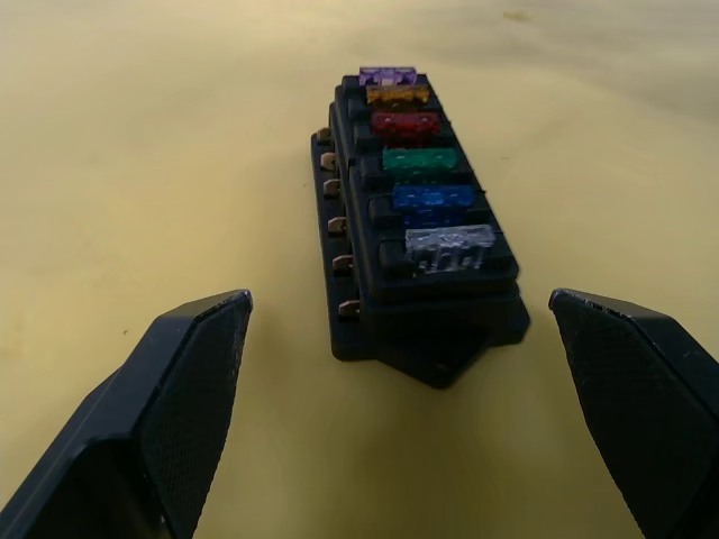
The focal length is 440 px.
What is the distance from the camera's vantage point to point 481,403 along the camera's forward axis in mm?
111

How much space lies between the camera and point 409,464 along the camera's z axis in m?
0.10

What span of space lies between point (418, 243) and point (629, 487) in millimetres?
58

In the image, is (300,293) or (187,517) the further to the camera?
(300,293)

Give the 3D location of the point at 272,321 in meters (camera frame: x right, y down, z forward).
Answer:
(-0.024, 0.015, 0.123)

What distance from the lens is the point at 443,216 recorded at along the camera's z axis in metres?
0.11

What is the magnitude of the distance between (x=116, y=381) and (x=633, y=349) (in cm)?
8.0

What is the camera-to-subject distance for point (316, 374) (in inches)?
4.49

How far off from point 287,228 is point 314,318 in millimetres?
38

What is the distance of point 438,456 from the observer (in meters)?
0.10

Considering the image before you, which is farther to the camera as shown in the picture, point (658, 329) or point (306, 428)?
point (306, 428)

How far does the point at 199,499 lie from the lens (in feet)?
0.23

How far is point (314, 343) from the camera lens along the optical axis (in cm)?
12.0

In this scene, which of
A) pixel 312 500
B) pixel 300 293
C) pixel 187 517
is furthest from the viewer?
pixel 300 293

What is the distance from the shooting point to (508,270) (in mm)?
106

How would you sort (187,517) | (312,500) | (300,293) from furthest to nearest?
(300,293) > (312,500) > (187,517)

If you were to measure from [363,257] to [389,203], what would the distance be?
0.049 feet

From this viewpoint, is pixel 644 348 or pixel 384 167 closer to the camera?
pixel 644 348

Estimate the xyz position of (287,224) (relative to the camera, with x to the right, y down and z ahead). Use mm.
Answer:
(-24, -15, 150)

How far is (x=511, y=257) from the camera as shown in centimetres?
10.5

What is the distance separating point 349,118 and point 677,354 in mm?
111

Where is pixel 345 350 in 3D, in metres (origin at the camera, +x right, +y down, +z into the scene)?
(-0.003, 0.020, 0.108)

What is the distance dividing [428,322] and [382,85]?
88 mm
